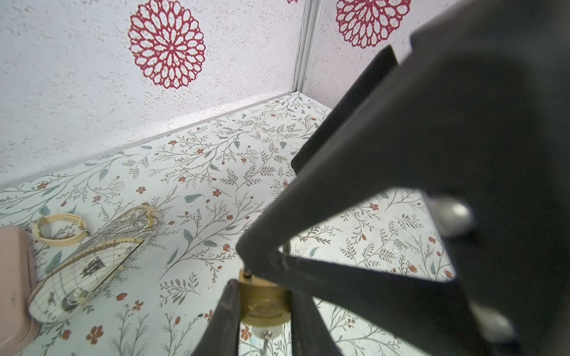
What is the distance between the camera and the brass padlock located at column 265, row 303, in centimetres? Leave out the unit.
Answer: 7.6
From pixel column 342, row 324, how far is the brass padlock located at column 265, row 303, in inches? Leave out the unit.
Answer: 9.8
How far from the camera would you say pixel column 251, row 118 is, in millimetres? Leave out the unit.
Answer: 595
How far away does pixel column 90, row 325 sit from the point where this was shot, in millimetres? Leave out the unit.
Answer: 237
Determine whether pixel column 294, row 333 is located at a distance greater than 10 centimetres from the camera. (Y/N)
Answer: N
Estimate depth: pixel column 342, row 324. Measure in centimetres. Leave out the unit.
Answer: 25.9
